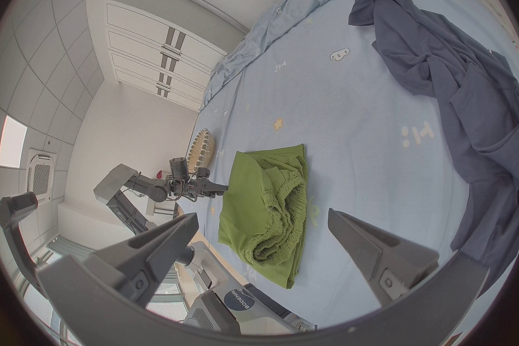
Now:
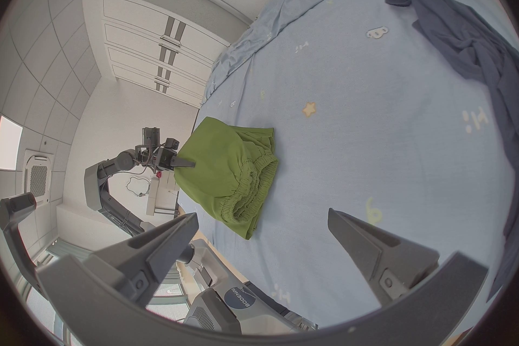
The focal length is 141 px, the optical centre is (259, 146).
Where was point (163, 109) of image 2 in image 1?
[164, 112]
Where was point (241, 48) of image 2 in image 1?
[234, 61]
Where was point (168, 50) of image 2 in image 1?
[169, 58]
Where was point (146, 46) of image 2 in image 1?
[148, 53]
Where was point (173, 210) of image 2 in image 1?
[172, 211]
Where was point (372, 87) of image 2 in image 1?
[324, 107]
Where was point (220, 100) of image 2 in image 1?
[216, 109]
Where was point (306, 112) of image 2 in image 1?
[275, 126]
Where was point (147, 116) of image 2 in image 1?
[150, 119]
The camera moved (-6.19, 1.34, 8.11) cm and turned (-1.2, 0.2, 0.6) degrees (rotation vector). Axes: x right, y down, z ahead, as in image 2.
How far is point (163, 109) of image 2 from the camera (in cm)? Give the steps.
Same point in image 1: (164, 112)
Lens distortion: too large to triangulate
Depth by eye ≈ 247.6 cm
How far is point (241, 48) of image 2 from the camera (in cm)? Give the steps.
Same point in image 1: (234, 61)
Lens distortion: too large to triangulate
Depth by eye ≈ 71.1 cm
